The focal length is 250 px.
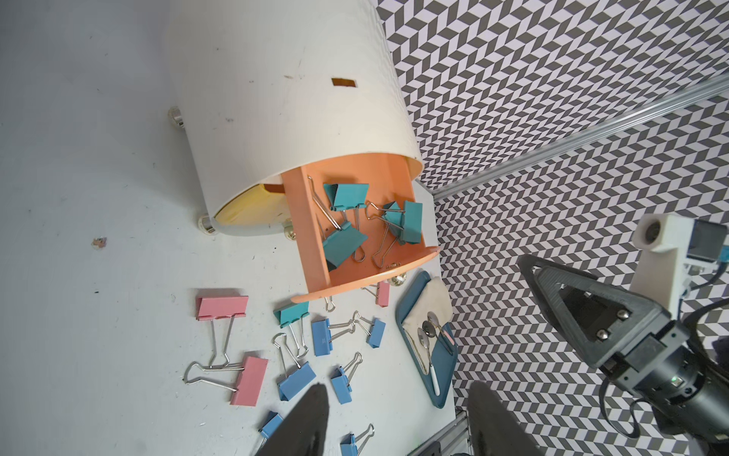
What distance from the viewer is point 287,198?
0.220 metres

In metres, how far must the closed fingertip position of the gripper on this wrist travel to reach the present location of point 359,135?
0.180

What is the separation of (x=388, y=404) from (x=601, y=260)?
67.5 cm

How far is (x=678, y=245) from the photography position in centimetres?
21.0

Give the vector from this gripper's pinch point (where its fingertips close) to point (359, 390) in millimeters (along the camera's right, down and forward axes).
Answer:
(-46, 215, 389)

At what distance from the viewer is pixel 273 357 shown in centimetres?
36.7

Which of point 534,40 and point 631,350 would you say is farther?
point 534,40

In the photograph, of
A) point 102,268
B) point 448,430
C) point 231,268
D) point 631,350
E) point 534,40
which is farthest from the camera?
point 534,40

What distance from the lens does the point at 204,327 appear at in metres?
0.305

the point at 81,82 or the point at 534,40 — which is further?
the point at 534,40

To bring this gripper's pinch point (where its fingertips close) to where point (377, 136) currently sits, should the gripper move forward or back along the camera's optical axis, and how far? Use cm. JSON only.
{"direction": "forward", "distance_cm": 13.2}

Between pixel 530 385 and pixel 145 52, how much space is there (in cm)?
104.7

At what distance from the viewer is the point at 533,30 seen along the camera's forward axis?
508mm

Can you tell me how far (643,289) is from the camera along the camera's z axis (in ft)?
0.764

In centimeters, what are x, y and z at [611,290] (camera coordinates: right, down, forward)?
(18.3, 3.7, 20.5)

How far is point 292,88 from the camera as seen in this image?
0.198m

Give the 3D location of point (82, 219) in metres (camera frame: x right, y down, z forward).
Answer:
(-0.289, -0.020, 0.244)

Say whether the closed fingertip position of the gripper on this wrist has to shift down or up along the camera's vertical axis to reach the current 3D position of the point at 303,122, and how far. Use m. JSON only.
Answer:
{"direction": "up", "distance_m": 0.138}

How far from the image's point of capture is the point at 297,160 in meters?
0.197

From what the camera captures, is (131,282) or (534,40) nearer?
(131,282)

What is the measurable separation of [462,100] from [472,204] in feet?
1.257

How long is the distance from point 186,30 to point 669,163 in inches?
39.70

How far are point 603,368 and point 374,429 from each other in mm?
421

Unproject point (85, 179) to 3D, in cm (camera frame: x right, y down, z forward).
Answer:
(-29.4, -5.7, 25.1)

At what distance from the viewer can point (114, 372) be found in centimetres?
24.0

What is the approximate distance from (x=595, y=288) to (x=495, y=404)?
195mm

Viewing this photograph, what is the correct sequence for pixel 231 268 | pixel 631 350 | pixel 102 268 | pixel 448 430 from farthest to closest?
pixel 231 268
pixel 102 268
pixel 631 350
pixel 448 430
